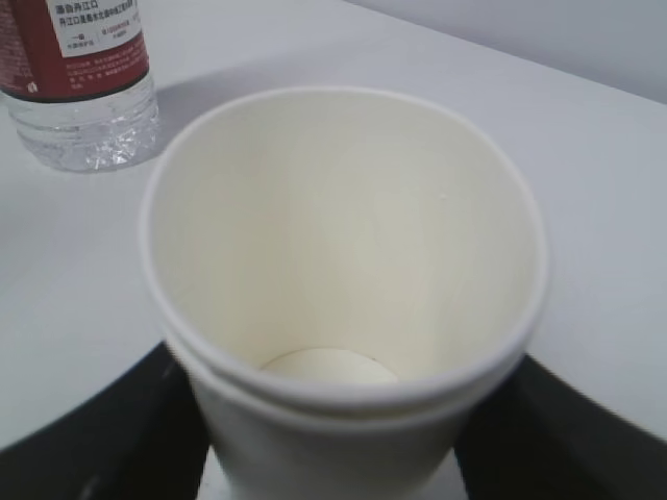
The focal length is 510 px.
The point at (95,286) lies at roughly 198 millimeters from the camera.
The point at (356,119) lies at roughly 103 millimeters from the camera.
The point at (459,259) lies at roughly 102 millimeters from the camera.
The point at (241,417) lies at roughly 68 millimeters from the camera.
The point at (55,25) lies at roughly 199 millimeters from the camera.
